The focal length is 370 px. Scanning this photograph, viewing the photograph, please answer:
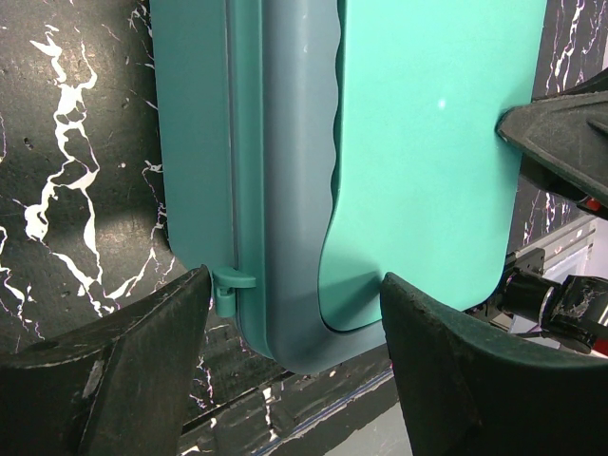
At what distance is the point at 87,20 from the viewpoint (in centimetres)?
20.3

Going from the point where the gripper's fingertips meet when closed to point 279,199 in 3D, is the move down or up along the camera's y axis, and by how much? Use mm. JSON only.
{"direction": "up", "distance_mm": 28}

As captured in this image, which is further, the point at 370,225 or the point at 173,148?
the point at 173,148

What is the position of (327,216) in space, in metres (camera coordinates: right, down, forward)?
(0.010, -0.005, 0.127)

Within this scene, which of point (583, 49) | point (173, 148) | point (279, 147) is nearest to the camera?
point (279, 147)

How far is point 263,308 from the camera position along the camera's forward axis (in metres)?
0.129

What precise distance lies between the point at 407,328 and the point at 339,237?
0.128 ft

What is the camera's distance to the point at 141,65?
22.2 centimetres

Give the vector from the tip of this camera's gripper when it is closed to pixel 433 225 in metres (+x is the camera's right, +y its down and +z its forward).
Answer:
(0.061, -0.021, 0.012)

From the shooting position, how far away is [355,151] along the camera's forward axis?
0.127 meters

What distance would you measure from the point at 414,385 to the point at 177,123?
0.500 ft

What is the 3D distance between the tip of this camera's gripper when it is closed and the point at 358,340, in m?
0.037

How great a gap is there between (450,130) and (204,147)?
0.102 meters

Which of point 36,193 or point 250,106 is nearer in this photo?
point 250,106

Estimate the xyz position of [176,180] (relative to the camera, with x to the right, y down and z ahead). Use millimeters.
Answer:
(-63, -26, 194)

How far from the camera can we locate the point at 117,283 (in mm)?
242

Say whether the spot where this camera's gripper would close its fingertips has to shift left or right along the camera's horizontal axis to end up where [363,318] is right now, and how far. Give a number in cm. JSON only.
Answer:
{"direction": "right", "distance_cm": 2.8}

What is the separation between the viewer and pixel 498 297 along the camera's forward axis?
52.1 centimetres

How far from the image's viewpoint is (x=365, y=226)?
0.138m

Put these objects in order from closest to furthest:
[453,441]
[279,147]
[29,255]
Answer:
[453,441], [279,147], [29,255]

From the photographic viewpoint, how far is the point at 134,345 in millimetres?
82

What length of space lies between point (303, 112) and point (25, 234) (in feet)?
0.614

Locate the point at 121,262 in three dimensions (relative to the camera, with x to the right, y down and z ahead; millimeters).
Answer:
(-114, 21, 241)

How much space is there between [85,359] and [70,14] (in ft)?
0.692

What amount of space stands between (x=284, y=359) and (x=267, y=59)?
0.325 feet

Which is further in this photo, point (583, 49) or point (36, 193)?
point (583, 49)

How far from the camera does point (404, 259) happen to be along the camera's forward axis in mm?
155
